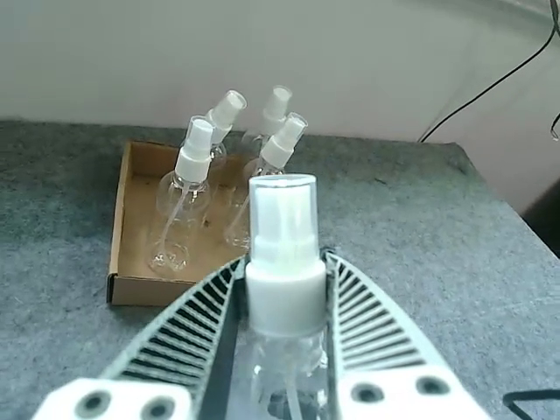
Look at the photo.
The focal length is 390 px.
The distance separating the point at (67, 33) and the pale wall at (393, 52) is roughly 0.379 m.
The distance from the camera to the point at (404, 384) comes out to 0.075 m.
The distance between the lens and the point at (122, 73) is 0.414 m.
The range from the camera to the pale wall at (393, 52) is 0.518 m.
